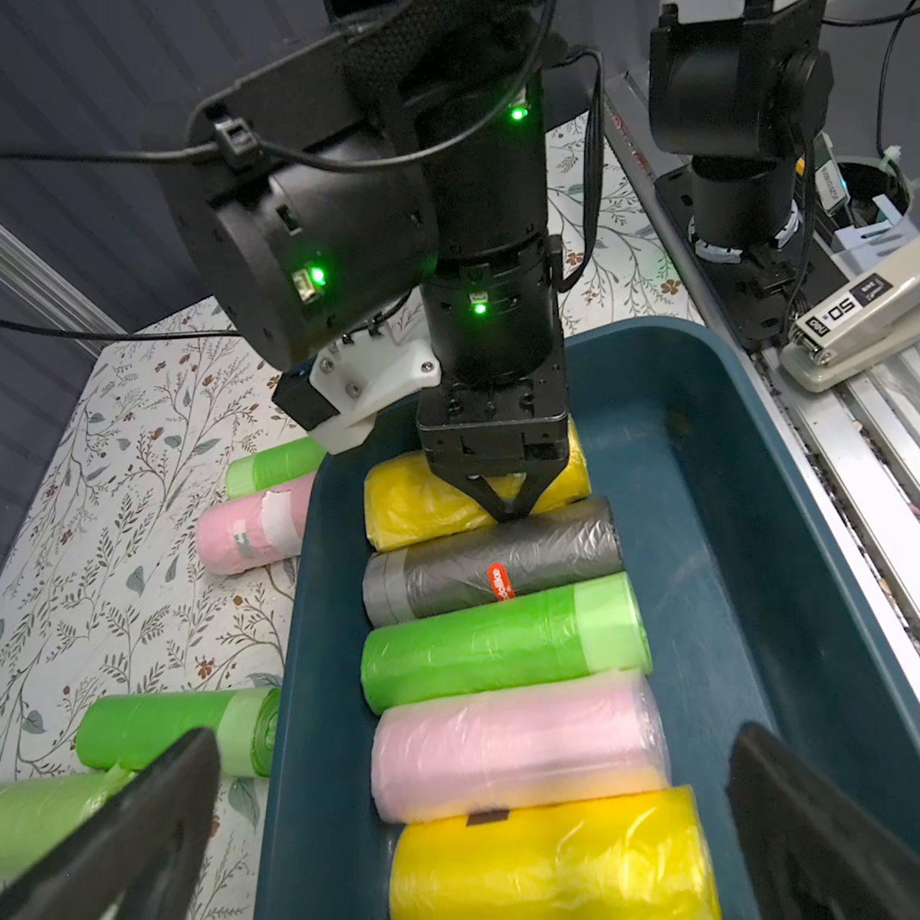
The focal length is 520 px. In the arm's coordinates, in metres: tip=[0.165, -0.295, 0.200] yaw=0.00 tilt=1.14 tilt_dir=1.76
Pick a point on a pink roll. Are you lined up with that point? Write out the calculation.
Pink roll: at (549, 742)
Going straight down, the gripper lands at: (615, 807)
Error right in the picture ~ -0.021 m
Error up in the picture ~ 0.022 m
Picture right, in the arm's axes = (cos(yaw), sin(yaw)) = (cos(0.00), sin(0.00)) = (1.000, 0.000)
Picture up, in the arm's axes = (-sin(yaw), cos(yaw)) = (0.000, 1.000)
Move = error right * picture right + error up * picture up = -0.021 * (1.000, 0.000) + 0.022 * (0.000, 1.000) = (-0.021, 0.022) m
Goal = tip + move = (0.165, -0.295) + (-0.021, 0.022) = (0.144, -0.273) m
Distance to move = sqrt((-0.021)**2 + 0.022**2) = 0.030 m
Lined up (within 0.02 m)? 0.030 >= 0.02, so no
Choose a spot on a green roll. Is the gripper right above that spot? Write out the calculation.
Green roll: at (559, 634)
Going straight down, the gripper lands at: (615, 807)
Error right in the picture ~ -0.014 m
Error up in the picture ~ 0.065 m
Picture right, in the arm's axes = (cos(yaw), sin(yaw)) = (cos(0.00), sin(0.00)) = (1.000, 0.000)
Picture up, in the arm's axes = (-sin(yaw), cos(yaw)) = (0.000, 1.000)
Move = error right * picture right + error up * picture up = -0.014 * (1.000, 0.000) + 0.065 * (0.000, 1.000) = (-0.014, 0.065) m
Goal = tip + move = (0.165, -0.295) + (-0.014, 0.065) = (0.151, -0.230) m
Distance to move = sqrt((-0.014)**2 + 0.065**2) = 0.066 m
Lined up (within 0.02 m)? 0.066 >= 0.02, so no
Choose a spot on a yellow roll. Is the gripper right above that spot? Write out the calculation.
Yellow roll: at (605, 857)
Going straight down, the gripper lands at: (615, 807)
Error right in the picture ~ -0.005 m
Error up in the picture ~ -0.014 m
Picture right, in the arm's axes = (cos(yaw), sin(yaw)) = (cos(0.00), sin(0.00)) = (1.000, 0.000)
Picture up, in the arm's axes = (-sin(yaw), cos(yaw)) = (0.000, 1.000)
Move = error right * picture right + error up * picture up = -0.005 * (1.000, 0.000) + (-0.014) * (0.000, 1.000) = (-0.005, -0.014) m
Goal = tip + move = (0.165, -0.295) + (-0.005, -0.014) = (0.160, -0.309) m
Distance to move = sqrt((-0.005)**2 + (-0.014)**2) = 0.015 m
Lined up (within 0.02 m)? 0.015 < 0.02, so yes
